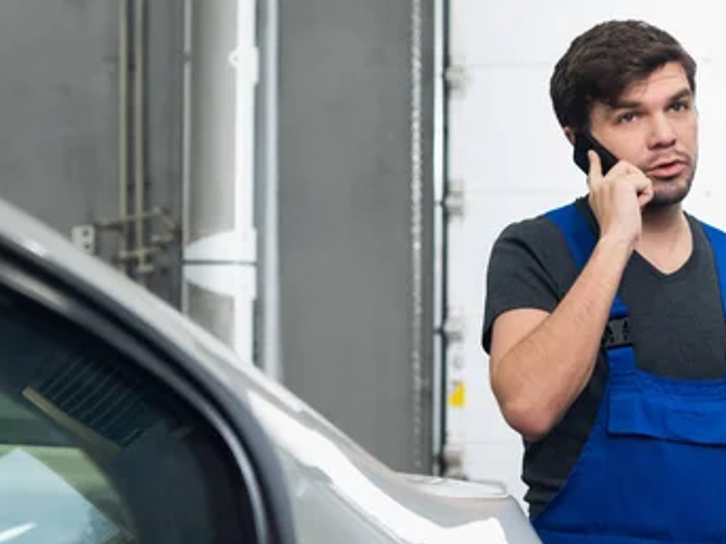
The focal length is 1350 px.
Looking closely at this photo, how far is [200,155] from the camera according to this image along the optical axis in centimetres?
508

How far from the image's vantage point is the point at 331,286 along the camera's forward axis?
17.7 feet

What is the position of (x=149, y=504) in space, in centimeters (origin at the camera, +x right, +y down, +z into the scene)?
(-16, 18, 104)

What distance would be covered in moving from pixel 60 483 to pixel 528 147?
4.30 metres

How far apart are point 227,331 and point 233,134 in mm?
727

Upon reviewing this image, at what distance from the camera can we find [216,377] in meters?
1.08

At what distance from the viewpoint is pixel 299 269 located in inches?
214

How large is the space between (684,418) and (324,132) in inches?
142

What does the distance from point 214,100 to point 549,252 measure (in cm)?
310

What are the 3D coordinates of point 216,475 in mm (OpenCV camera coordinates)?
(-116, 162, 1074)

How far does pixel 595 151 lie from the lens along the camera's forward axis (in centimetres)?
222

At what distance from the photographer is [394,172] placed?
17.6ft

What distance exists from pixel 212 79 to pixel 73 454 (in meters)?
4.16

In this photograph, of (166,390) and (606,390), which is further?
(606,390)

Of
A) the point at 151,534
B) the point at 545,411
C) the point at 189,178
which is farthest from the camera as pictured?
the point at 189,178

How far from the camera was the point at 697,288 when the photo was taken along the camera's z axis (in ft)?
6.84

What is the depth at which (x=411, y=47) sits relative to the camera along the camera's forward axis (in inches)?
211

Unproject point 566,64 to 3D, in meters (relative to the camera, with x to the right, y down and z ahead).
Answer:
(0.34, -0.34, 2.24)

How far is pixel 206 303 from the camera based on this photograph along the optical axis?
502cm

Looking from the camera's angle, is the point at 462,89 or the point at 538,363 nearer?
the point at 538,363

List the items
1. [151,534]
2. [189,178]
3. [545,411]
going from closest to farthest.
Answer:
[151,534], [545,411], [189,178]

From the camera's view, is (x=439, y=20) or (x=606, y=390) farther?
(x=439, y=20)

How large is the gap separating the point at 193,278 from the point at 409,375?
928mm
